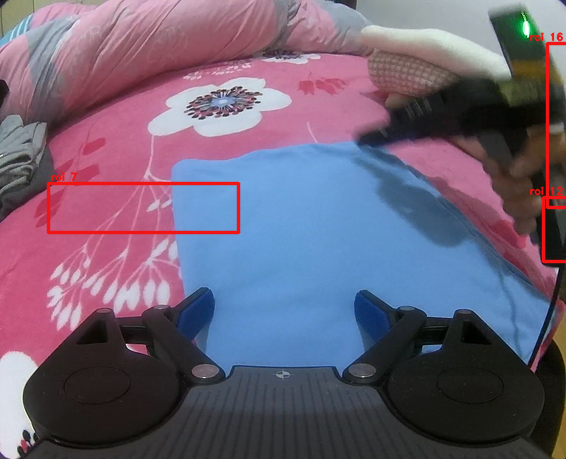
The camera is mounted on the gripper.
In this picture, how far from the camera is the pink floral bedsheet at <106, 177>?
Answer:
27.9 centimetres.
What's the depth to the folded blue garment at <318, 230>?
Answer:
19.5 centimetres.
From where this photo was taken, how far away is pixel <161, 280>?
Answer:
17.6 centimetres.
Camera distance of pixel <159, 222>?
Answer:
21.7 centimetres.
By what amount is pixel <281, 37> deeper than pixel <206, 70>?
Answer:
9.5 centimetres.
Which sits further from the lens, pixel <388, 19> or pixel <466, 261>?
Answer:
Pixel <388, 19>.
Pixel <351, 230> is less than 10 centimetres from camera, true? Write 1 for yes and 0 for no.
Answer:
0
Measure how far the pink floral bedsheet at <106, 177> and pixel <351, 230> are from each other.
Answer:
29.7 centimetres.
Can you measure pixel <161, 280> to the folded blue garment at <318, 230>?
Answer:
12.2 centimetres.
